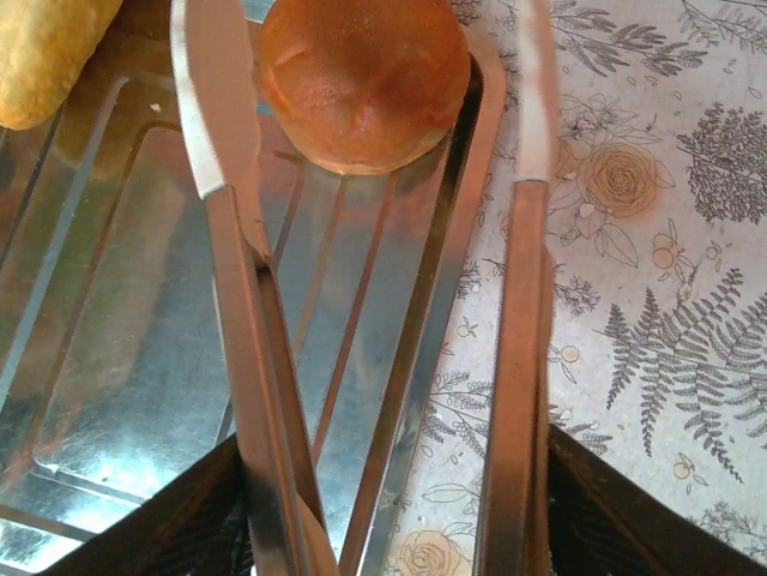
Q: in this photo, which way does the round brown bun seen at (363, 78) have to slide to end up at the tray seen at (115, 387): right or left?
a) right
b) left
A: b
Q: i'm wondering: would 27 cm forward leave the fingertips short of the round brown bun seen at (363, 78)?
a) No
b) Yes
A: a
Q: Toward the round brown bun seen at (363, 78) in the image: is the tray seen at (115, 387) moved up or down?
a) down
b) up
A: b
